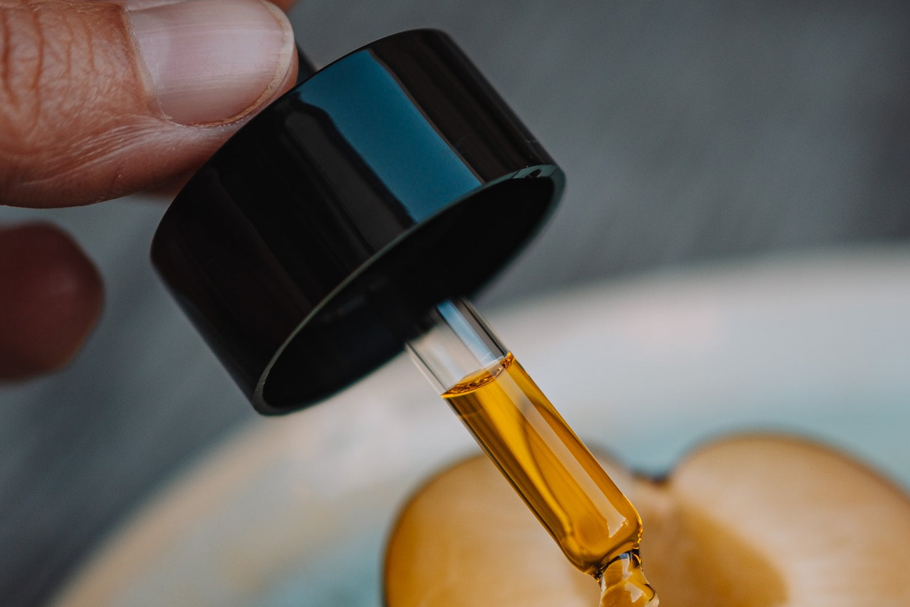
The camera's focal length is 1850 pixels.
Along the viewing direction, how far away is the pipette glass tube? Roughly is fine. approximately 122mm
Does the black dropper cap @ (350, 210) fall at a range of less than 280mm from the camera? True or false? true
Looking at this photo, what's the depth of the spot at pixel (17, 57)? Roughly is fine. approximately 116mm
Tell me how far into the scene the spot at pixel (769, 514) sits, measured from the camera. Roughly is fine. approximately 135mm
How far off is the spot at pixel (856, 595) from whoever took this picture? Roughly is fine. approximately 127mm
Judging from the image, how far is the black dropper cap @ (350, 210) from the pipette glass tube @ (541, 464)? Roughly is fine. approximately 21mm
Depth of the spot at pixel (418, 58) from the viewer? Roughly is fine. approximately 118mm
Say how far the spot at pixel (856, 595) is from the spot at pixel (418, 58). Roughly is fine. approximately 47mm
